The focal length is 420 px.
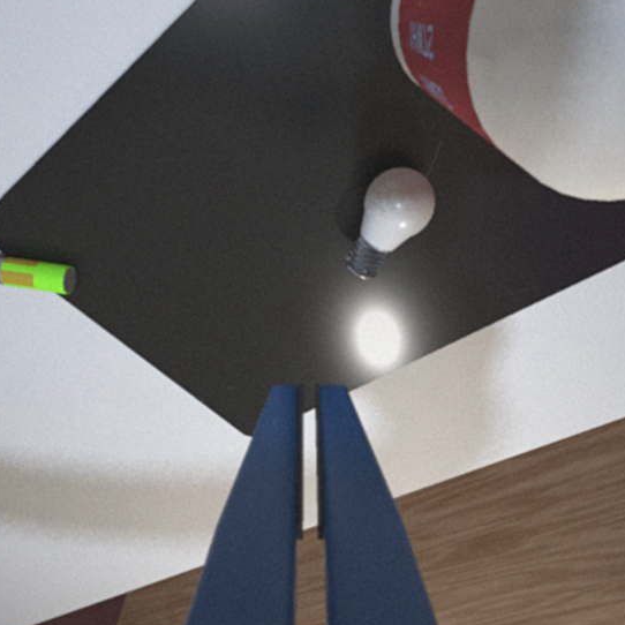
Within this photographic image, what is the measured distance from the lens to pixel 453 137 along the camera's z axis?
0.582 feet

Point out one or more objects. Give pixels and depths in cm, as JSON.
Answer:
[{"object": "bottle", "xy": [532, 76], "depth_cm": 6.5}, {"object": "bulb", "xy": [390, 218], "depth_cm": 16.9}, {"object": "battery", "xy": [30, 275], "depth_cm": 20.0}]

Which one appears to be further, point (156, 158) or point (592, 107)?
point (156, 158)

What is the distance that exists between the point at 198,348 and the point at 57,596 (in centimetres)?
44.1

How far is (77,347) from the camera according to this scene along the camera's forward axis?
247 millimetres

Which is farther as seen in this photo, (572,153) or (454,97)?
(454,97)

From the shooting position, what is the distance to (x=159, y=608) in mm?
793

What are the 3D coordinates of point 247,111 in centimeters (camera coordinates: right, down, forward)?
(-2.7, -8.2, 17.0)

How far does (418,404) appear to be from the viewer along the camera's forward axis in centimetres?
28.1

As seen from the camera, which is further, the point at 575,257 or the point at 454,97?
the point at 575,257

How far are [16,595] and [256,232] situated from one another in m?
0.546

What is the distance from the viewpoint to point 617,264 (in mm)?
216

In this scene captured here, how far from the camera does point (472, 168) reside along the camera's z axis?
18.5cm

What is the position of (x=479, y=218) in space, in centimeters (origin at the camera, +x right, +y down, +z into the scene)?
(8.0, -4.5, 20.0)

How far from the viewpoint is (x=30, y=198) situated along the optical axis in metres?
0.191

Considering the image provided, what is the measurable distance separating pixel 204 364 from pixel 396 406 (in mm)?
130

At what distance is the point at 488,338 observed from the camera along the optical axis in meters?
0.247

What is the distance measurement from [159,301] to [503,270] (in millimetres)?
183
